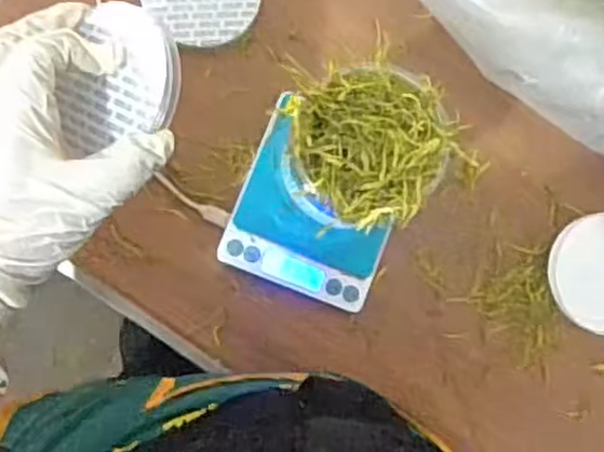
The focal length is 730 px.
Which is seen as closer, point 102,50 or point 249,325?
point 102,50

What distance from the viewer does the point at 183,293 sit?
1.639 ft

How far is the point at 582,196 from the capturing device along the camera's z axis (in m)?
0.536

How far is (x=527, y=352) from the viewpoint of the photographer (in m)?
0.523

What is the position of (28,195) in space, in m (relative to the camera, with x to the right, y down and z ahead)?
(-0.122, -0.014, 0.329)

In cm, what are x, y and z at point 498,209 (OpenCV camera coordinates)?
(14.1, -1.2, 52.6)

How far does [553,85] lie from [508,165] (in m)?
0.066

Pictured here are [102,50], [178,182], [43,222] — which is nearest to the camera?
[43,222]

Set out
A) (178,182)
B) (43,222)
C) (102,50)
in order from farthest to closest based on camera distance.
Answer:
(178,182) → (102,50) → (43,222)

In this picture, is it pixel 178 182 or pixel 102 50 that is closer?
pixel 102 50

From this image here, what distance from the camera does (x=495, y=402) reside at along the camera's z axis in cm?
52.0

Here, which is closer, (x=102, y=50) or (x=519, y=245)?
(x=102, y=50)

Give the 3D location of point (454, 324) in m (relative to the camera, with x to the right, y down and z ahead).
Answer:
(0.106, 0.068, 0.519)

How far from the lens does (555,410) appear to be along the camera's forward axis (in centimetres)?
52.5

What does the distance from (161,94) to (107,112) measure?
0.037m

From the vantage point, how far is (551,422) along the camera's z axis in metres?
0.525

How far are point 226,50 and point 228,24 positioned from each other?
0.71 inches

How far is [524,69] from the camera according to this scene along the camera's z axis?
19.33 inches

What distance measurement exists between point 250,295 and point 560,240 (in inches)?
8.80

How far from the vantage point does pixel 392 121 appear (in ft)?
1.244

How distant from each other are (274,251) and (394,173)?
0.149m

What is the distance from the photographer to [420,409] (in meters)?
0.513
